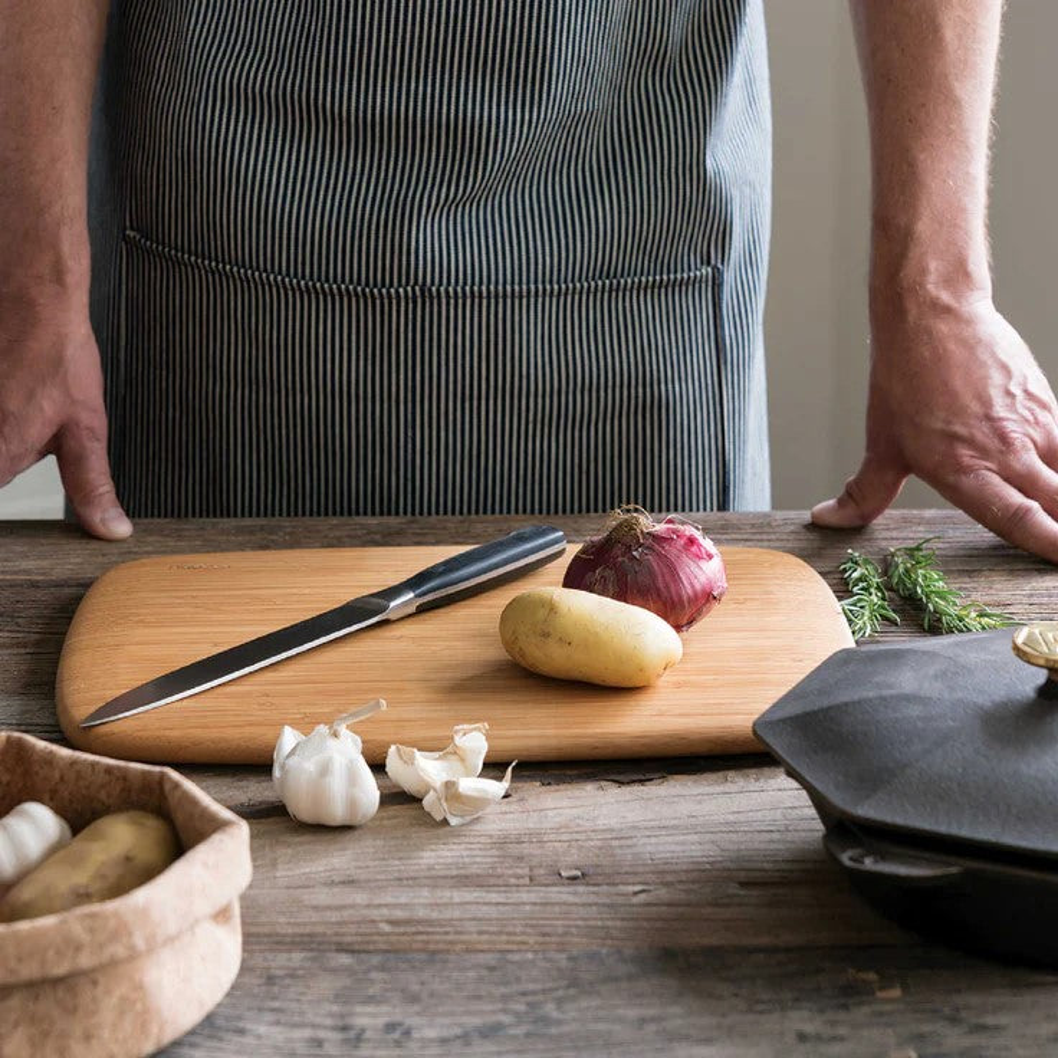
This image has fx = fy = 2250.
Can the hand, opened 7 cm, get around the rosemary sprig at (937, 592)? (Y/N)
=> Y
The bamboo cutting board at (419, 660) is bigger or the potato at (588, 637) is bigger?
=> bamboo cutting board
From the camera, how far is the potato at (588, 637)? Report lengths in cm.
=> 100.7
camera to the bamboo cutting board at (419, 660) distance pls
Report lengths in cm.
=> 106.0
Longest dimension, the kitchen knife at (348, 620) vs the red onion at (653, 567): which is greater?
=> kitchen knife
